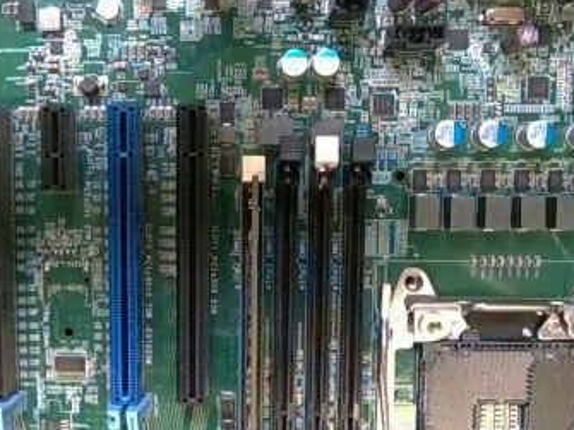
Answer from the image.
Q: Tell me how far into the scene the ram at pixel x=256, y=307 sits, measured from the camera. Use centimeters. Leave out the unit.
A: 20.7
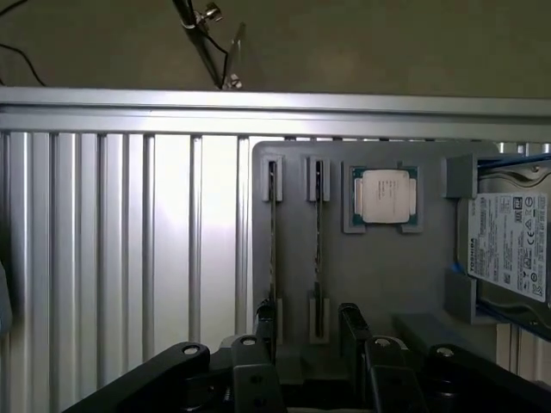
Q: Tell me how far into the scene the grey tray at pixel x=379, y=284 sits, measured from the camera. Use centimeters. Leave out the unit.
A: 27.8
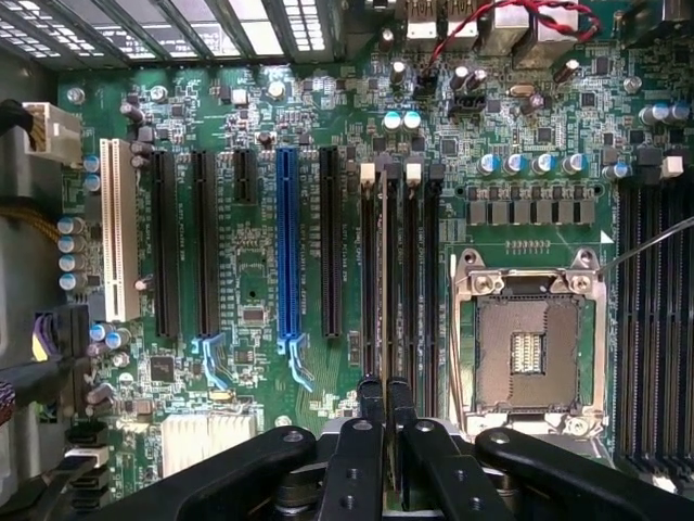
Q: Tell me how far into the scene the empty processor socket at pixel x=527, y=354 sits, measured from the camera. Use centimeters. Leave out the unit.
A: 20.9
